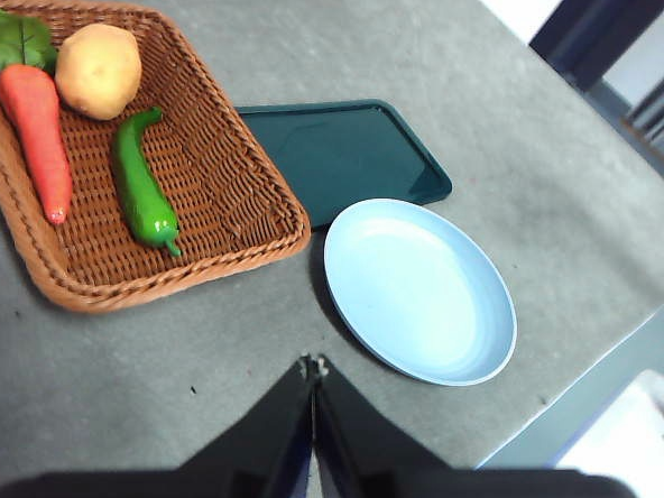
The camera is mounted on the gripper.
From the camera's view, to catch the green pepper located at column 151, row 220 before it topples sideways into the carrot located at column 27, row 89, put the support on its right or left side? left
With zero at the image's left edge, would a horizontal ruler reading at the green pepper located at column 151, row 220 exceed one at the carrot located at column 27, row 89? yes
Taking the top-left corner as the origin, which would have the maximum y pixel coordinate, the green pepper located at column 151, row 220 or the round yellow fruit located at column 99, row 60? the green pepper
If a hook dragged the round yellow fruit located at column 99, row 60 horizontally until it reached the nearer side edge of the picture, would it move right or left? left
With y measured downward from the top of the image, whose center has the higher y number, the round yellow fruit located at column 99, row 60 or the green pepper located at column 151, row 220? the green pepper
